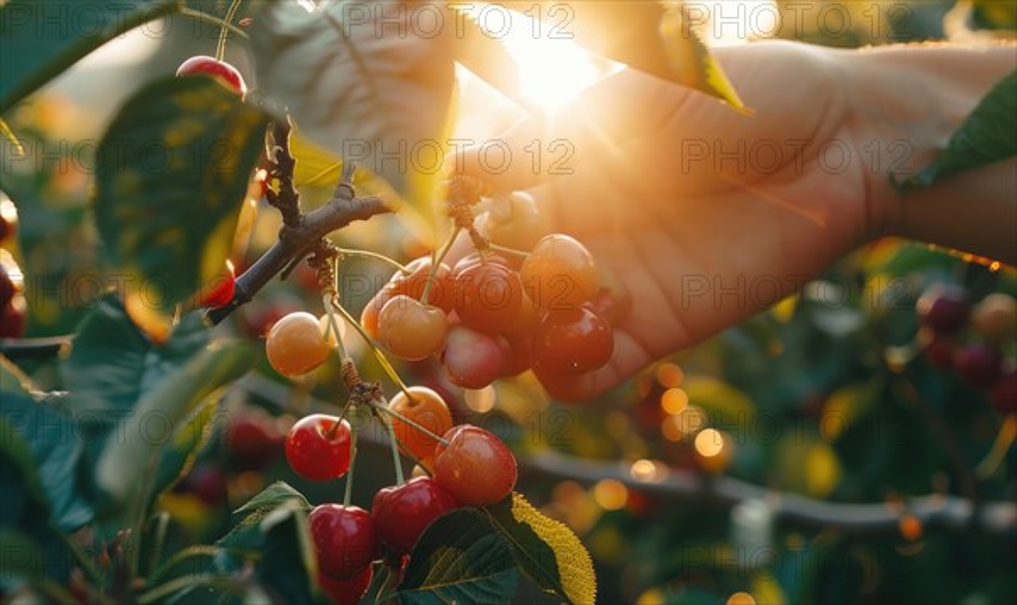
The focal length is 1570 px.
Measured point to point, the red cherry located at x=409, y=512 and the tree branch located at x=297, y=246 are 7.4 centimetres apart.
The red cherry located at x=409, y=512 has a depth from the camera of 39.9 centimetres.
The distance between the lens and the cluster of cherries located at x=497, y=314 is 45.2 centimetres.
